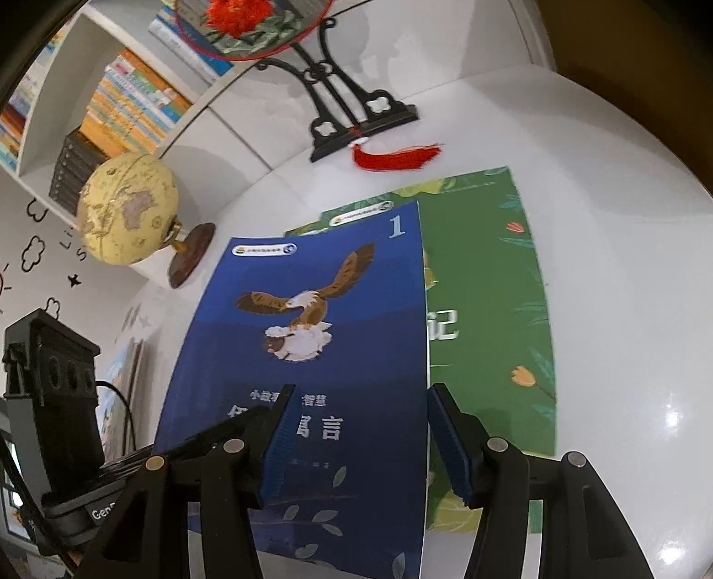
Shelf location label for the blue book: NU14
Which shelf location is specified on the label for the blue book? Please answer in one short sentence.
The specified shelf location for the blue book is NU14.
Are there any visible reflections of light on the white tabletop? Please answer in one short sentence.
Yes, bright spots of reflected light are visible on the right side of the tabletop.
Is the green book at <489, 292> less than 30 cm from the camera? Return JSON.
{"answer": true}
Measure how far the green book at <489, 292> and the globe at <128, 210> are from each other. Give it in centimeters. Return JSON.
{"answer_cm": 43.1}
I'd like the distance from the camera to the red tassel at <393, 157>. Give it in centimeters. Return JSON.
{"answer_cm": 25.9}
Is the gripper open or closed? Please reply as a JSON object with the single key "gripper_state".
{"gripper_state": "open"}
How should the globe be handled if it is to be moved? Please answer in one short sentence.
It should be lifted by its base or stand and kept upright, as the sphere may rotate if it is gripped directly.
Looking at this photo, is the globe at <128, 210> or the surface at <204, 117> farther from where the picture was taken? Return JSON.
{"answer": "surface at <204, 117>"}
